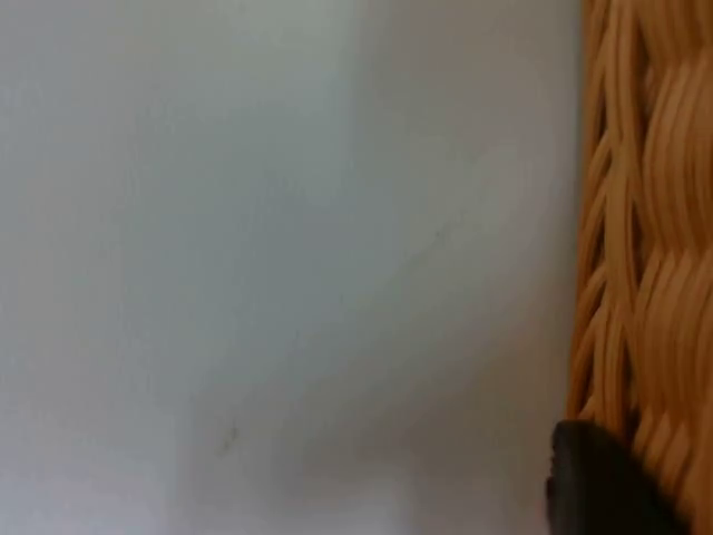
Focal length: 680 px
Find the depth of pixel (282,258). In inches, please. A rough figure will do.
5

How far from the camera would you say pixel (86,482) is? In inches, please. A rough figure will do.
4

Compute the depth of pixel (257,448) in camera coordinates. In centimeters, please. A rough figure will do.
12

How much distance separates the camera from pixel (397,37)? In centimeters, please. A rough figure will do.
12

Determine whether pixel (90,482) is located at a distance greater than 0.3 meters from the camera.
no

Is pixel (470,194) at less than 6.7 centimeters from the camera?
no

